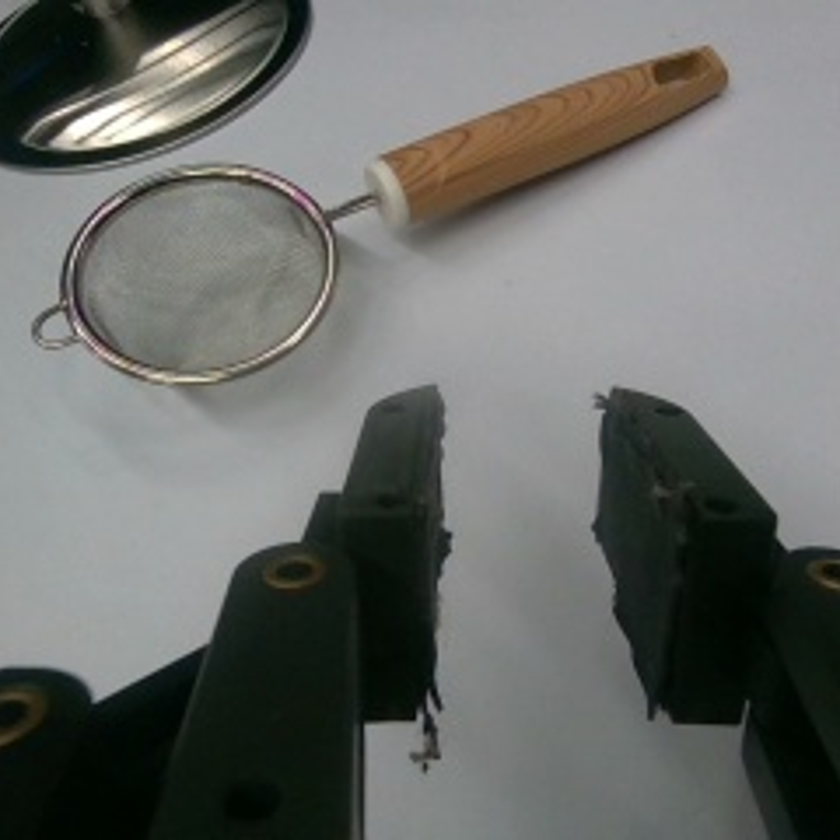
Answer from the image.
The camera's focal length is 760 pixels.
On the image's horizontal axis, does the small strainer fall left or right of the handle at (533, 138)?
Left
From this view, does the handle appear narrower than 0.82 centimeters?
No
